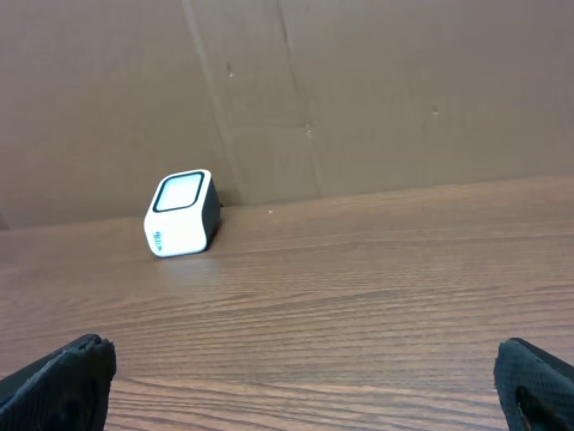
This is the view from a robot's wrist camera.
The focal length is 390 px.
For this image, determine the depth of the scanner seen at <182, 214>. In m, please. 0.561 metres.
Which sits closer to the camera, the cardboard wall seen at <413, 83> or the point at <493, 235>, in this frame? The point at <493, 235>.
the depth at the point at <298, 29>? In m, please. 0.549 metres.
Camera-to-point at <372, 24> range? In m, please. 0.520 metres.
camera distance: the point at <329, 109> less than the point at <304, 317>? Yes or no? No.
If I'm looking through this camera, how far away is the point at <541, 169>? In m, please. 0.545 metres.
Let me know the depth of the point at <179, 249>. In m, please. 0.576 metres.
